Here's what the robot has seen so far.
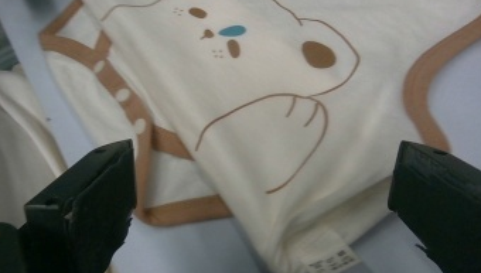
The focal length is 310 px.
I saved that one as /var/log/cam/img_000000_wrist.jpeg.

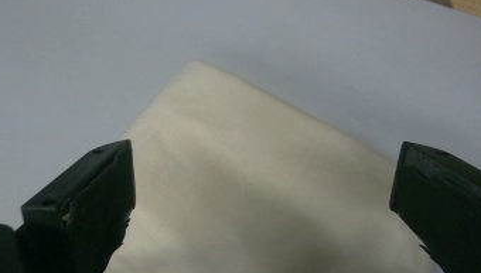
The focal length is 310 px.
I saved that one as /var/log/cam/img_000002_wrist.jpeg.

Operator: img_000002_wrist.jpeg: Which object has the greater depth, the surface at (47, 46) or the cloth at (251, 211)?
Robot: surface at (47, 46)
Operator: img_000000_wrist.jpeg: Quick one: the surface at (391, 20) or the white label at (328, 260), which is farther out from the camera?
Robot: surface at (391, 20)
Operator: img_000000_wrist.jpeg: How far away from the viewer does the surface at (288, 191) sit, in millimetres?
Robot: 147
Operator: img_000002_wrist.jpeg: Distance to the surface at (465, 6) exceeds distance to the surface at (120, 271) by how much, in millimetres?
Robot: 72
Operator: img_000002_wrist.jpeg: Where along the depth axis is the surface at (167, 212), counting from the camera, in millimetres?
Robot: 160
